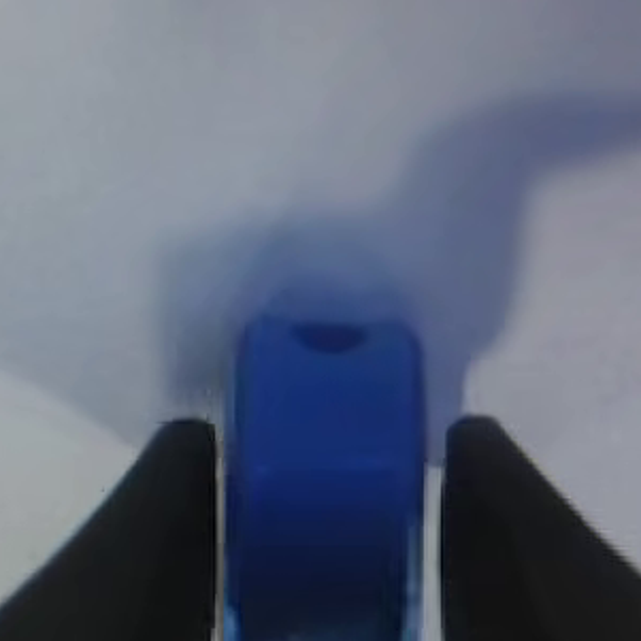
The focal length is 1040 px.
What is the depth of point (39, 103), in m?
0.114
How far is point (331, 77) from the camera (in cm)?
11.2
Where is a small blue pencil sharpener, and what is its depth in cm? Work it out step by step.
Location: (324, 435)
Opposite edges: (227, 532), (419, 539)
Size in pixels = √((419 − 227)² + (539 − 532)²) = 192 px
Actual size ≈ 1.8 cm
Distance = focal length × actual size / size in pixels = 1040 × 1.8 / 192 = 9.8 cm
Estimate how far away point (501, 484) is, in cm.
9.9
